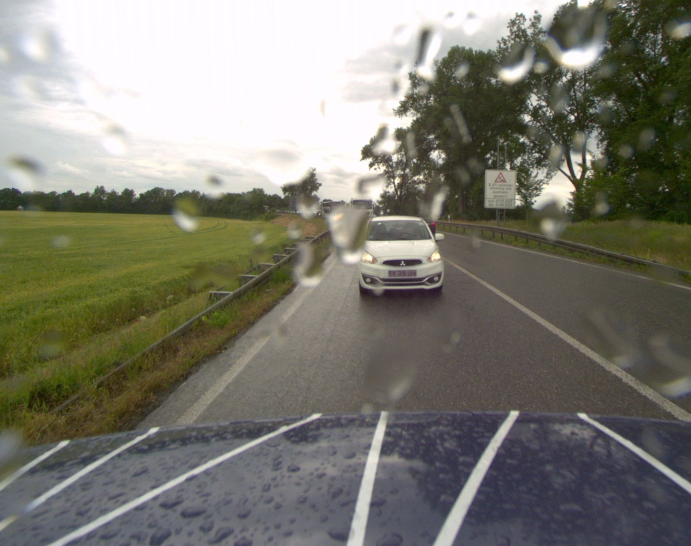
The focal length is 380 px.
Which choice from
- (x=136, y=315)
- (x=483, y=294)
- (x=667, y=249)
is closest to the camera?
(x=483, y=294)

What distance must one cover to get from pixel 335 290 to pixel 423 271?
223 cm

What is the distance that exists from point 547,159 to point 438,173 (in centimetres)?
1656

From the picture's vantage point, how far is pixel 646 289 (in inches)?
292

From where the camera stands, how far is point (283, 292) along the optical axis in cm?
828

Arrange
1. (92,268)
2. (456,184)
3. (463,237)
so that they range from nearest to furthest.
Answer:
(92,268) < (463,237) < (456,184)

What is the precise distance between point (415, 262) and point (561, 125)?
157 ft

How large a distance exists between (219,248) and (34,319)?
2000cm

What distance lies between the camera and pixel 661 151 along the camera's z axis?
40143 mm

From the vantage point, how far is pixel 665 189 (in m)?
36.2

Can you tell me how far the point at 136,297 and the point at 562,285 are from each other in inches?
401

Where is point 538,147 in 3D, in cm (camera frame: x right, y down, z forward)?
(2802, -1790, 5077)

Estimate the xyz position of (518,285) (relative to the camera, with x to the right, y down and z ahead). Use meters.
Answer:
(3.95, 0.27, 8.42)

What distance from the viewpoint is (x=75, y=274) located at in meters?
16.5

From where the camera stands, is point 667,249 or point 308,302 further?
point 667,249

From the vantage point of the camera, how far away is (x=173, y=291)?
40.3ft

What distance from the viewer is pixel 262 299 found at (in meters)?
7.77

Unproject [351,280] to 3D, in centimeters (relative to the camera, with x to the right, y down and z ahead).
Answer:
(22, 16, 987)

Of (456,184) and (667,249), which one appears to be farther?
(456,184)

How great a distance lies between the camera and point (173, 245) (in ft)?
103

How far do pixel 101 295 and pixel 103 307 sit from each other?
263 centimetres

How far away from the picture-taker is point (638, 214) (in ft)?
126

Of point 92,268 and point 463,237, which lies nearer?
point 92,268
